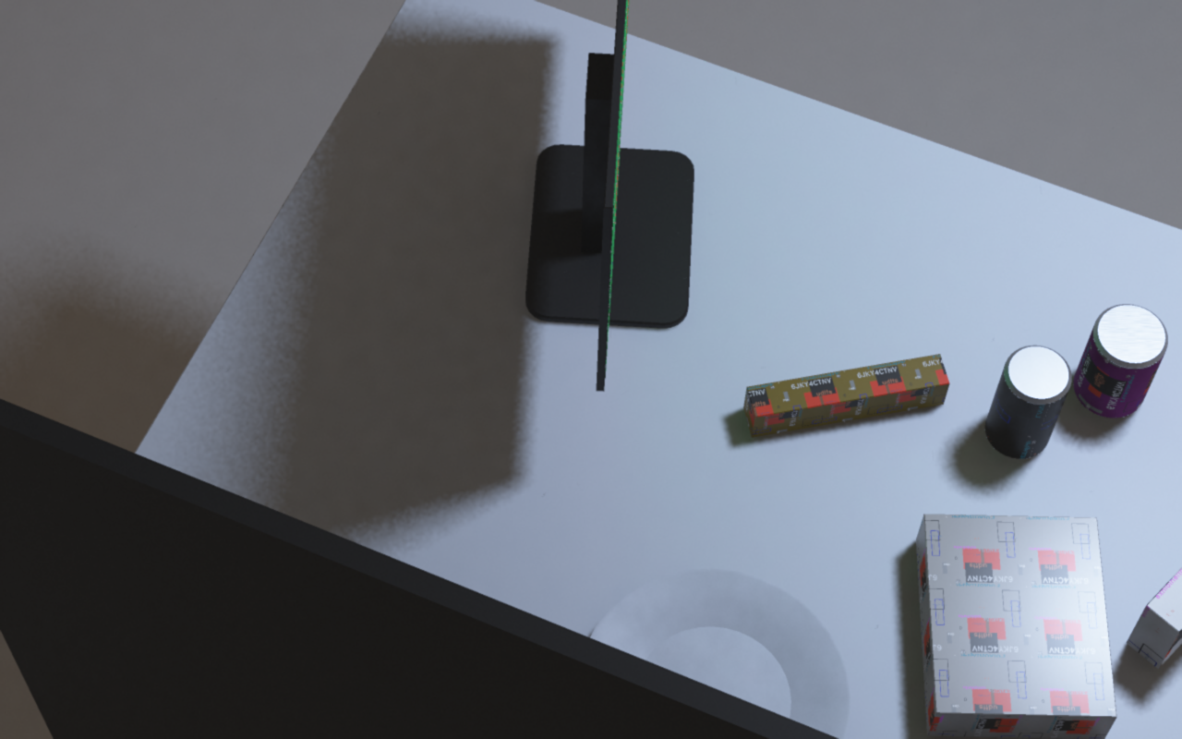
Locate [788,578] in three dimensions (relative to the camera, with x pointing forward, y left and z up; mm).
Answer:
(2334, -193, -204)

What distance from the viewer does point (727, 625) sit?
7.555 feet

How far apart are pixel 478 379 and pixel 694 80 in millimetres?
444

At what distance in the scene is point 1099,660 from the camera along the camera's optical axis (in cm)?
223.4

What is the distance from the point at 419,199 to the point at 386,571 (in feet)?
2.811

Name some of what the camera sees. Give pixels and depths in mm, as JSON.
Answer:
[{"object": "box", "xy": [1014, 627], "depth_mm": 2249}, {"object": "monitor", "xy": [639, 222], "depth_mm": 2526}]

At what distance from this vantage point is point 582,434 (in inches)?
94.85

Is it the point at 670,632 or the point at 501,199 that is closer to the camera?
the point at 670,632

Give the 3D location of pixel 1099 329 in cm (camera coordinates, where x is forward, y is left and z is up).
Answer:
(235.4, -50.1, 4.0)

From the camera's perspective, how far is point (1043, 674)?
7.302ft

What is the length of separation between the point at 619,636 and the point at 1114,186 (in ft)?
5.203

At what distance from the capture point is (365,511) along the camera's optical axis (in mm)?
2362

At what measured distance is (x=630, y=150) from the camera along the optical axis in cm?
257.2

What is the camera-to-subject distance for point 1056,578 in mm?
2275

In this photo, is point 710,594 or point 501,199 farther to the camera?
point 501,199

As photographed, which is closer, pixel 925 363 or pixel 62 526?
pixel 62 526

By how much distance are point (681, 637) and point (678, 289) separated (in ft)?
1.278

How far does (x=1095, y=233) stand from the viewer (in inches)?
100.06
